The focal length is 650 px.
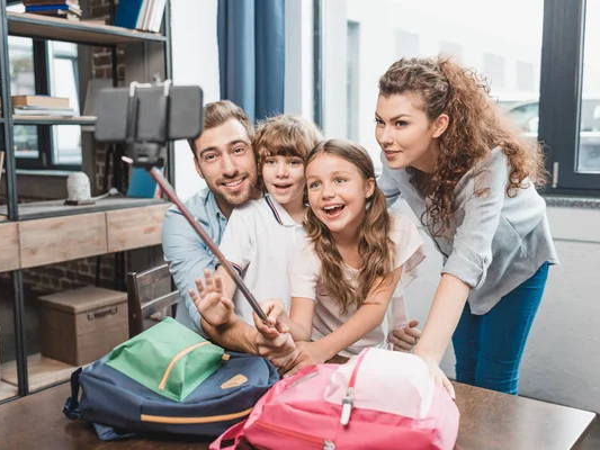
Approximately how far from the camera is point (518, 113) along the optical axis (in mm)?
2870

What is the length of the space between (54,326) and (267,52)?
5.32 ft

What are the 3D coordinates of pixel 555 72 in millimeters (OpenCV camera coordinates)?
(1047, -625, 2668)

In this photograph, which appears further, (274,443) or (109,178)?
(109,178)

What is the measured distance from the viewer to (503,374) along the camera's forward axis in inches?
73.8

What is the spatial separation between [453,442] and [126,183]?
114 inches

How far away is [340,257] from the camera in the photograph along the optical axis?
1.44 m

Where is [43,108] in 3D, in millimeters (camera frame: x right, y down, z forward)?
(-1089, -494, 2788)

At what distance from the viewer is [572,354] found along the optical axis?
2.63 meters

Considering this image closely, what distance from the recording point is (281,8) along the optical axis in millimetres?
3171

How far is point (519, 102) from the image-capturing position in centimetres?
286

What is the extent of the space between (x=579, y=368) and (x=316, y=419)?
2.09 m

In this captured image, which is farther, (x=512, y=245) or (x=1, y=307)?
(x=1, y=307)

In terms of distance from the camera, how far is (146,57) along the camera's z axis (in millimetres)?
3214

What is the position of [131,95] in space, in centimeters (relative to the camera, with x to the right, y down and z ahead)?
(-17, -13, 67)

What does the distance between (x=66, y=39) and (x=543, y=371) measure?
8.71 ft

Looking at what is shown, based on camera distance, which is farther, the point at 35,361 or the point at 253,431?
the point at 35,361

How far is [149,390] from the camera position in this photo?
1011 millimetres

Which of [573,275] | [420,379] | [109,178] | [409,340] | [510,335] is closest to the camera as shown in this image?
[420,379]

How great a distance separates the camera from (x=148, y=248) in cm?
335

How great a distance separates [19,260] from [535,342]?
83.2 inches

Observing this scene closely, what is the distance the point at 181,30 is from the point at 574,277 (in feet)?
6.99

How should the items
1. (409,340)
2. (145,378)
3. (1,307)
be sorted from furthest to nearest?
(1,307)
(409,340)
(145,378)
